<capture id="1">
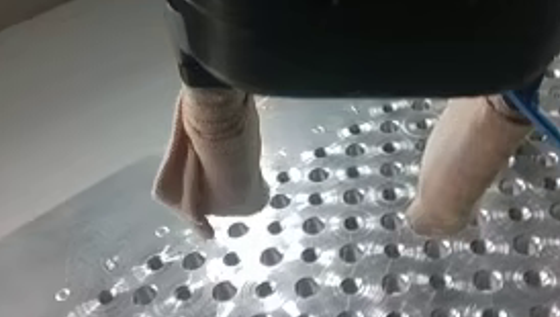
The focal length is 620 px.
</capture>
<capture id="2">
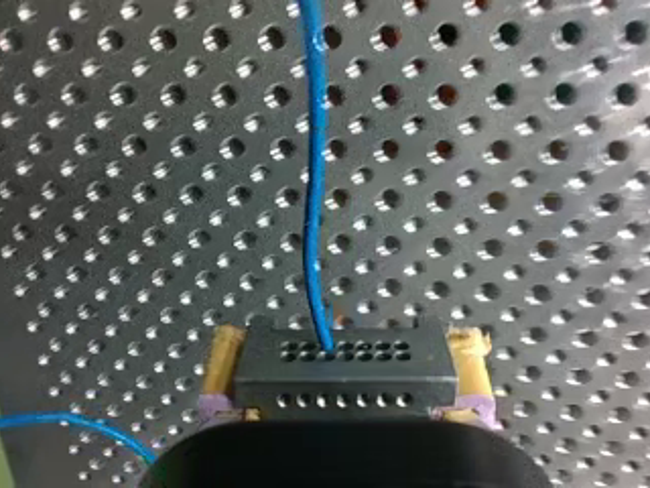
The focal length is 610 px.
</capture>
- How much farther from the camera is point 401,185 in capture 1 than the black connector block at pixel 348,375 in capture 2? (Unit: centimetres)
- 11.4cm
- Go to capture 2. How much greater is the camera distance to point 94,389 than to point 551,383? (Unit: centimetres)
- 4.6cm
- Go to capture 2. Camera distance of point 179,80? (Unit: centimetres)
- 23.0cm
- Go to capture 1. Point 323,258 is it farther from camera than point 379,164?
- no
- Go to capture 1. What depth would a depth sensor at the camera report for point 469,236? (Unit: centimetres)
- 20.7cm
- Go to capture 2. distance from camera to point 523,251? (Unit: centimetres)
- 23.9cm
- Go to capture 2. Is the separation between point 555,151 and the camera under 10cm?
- no
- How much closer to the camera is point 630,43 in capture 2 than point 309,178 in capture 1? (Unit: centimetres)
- 4.4cm
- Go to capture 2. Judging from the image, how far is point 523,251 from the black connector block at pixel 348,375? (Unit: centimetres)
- 14.3cm
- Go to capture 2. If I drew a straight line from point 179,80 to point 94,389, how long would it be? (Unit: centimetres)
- 16.8cm
